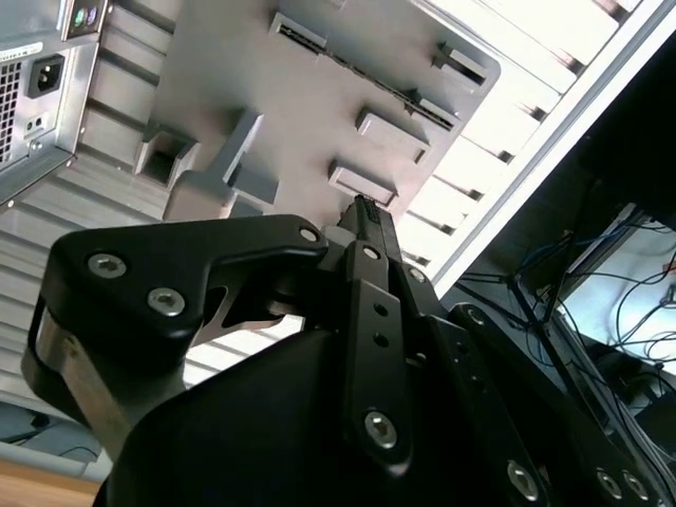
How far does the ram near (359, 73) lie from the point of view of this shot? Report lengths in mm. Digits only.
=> 295
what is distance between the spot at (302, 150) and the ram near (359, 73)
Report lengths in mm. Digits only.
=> 73
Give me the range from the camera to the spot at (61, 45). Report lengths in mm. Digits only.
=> 243
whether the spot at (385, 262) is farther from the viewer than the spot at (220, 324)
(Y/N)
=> Y
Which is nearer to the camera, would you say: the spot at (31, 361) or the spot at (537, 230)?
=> spot at (31, 361)
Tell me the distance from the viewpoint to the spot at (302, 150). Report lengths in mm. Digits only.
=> 332
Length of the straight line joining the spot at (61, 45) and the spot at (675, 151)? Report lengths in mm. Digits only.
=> 1197
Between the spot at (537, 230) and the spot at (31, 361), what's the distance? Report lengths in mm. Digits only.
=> 1426
